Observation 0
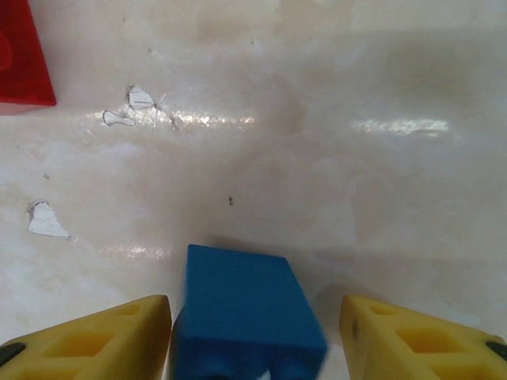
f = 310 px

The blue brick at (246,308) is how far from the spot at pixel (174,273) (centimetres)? About 4.2 cm.
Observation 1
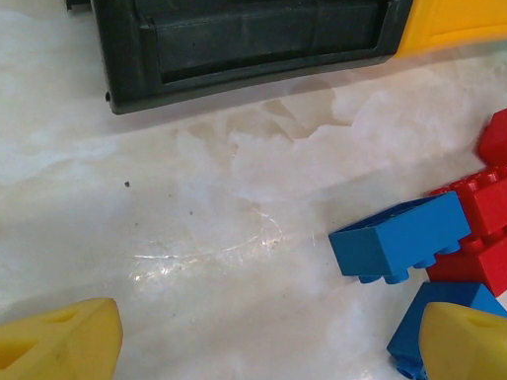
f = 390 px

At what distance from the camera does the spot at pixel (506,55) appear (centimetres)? About 25.1 cm.
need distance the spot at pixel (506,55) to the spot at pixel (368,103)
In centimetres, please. About 13.4 cm.
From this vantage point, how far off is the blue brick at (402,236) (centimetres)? About 14.6 cm.
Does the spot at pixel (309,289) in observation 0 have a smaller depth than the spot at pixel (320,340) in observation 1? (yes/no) Yes.
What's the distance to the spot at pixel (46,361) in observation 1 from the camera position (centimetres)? About 6.7 cm.
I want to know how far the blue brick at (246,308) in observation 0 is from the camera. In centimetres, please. About 7.4 cm.
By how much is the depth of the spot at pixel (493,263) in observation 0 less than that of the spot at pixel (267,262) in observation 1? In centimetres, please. 6.4 cm.
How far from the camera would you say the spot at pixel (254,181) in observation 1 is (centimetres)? About 16.2 cm.
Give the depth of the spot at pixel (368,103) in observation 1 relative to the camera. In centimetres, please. About 19.5 cm.
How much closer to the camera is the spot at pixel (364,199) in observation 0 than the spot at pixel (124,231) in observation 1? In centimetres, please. 4.5 cm.
